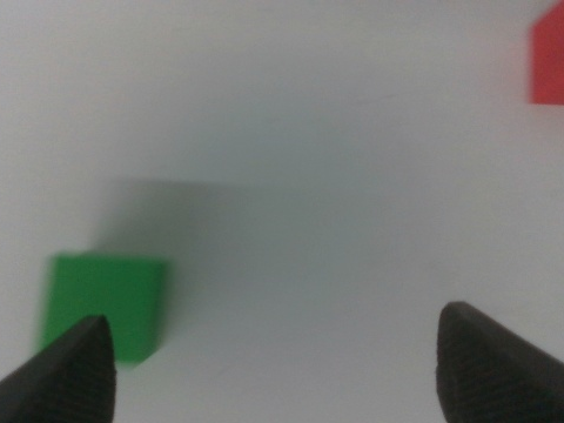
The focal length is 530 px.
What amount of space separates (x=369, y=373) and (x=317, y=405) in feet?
0.115

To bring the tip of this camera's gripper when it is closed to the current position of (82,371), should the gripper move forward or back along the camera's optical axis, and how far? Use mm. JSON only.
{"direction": "back", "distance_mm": 22}

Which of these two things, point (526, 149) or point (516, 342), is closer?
point (516, 342)

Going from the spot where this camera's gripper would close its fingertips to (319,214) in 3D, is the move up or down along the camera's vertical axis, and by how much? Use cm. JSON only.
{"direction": "up", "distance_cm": 2.7}

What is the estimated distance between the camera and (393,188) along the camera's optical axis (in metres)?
0.325

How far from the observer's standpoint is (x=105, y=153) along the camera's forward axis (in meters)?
0.320

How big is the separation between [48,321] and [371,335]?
175 mm

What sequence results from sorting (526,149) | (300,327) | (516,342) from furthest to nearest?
1. (526,149)
2. (300,327)
3. (516,342)

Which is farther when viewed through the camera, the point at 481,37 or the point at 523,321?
the point at 481,37

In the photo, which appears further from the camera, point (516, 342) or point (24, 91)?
point (24, 91)

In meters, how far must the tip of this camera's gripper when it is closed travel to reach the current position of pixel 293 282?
0.195

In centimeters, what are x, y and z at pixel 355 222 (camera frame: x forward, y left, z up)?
(32.1, -4.4, -0.7)

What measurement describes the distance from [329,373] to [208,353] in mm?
71

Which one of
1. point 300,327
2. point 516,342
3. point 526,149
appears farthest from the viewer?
point 526,149

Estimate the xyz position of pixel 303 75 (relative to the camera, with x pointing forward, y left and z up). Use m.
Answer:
(0.334, -0.014, 0.085)

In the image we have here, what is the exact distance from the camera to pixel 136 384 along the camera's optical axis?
0.301 meters

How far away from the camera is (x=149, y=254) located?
0.311 metres

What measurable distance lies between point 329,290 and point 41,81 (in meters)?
0.217

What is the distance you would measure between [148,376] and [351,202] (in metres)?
0.156

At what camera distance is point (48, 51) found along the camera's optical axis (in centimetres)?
32.8

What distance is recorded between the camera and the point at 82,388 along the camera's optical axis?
9.7 cm

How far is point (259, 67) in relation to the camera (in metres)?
0.334

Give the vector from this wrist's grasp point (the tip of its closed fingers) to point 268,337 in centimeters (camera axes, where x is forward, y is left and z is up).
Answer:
(18.9, 0.9, -4.4)

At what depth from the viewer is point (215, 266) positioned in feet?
1.026

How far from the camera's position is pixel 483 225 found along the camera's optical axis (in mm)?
324

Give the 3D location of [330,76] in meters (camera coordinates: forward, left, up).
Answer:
(0.335, -0.031, 0.084)

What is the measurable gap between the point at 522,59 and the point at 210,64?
19.6 cm
